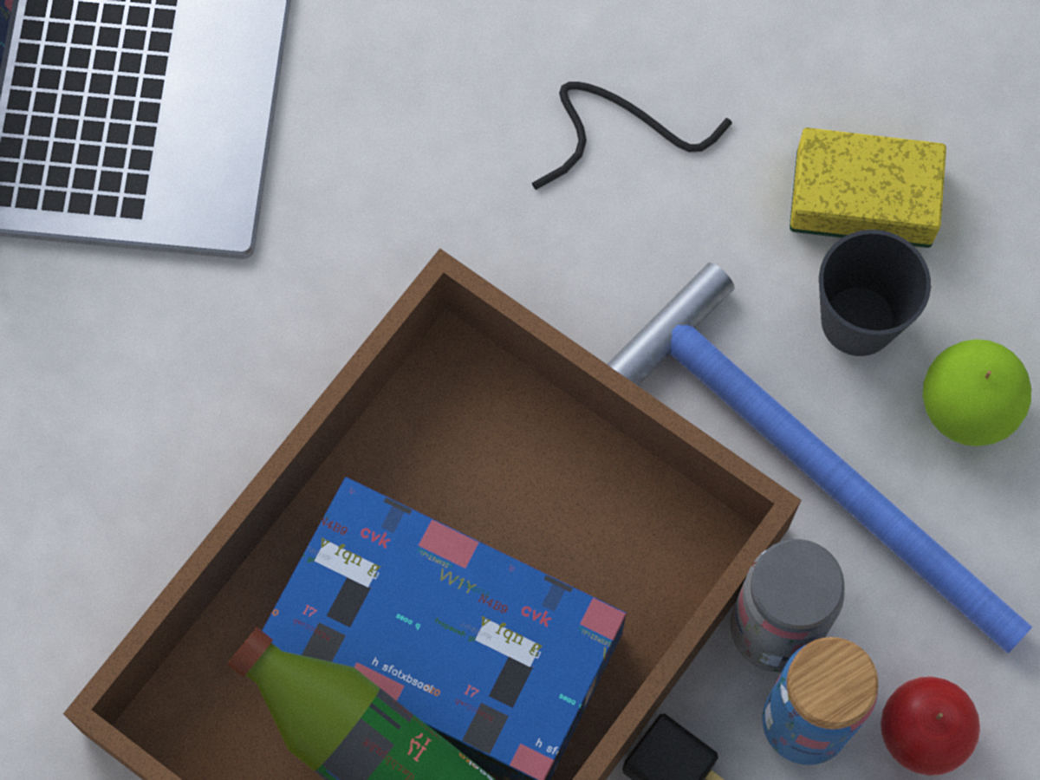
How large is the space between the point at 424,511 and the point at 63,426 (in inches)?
10.28

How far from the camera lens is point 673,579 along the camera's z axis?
1.59m

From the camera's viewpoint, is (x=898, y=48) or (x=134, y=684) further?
(x=898, y=48)

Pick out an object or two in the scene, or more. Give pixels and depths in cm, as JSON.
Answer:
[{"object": "cup", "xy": [871, 290], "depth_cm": 165.4}, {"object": "hammer", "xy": [808, 450], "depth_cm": 159.4}]

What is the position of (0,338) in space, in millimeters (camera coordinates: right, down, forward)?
(-369, -37, 1644)

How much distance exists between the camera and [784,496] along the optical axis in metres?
1.53

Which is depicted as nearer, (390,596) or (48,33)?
(390,596)

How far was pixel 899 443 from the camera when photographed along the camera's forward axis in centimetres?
162.3

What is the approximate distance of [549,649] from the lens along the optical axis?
1505 mm

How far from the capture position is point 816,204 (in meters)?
1.64

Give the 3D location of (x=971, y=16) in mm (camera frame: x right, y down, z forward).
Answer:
(336, -278, 1727)

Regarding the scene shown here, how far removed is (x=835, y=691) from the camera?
1.42 meters

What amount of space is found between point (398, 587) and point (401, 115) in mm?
377

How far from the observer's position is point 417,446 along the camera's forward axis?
161.7 centimetres

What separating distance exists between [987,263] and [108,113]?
645 mm

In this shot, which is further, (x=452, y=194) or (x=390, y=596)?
(x=452, y=194)

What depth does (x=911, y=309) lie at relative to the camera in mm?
1603

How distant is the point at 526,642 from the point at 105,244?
17.03 inches
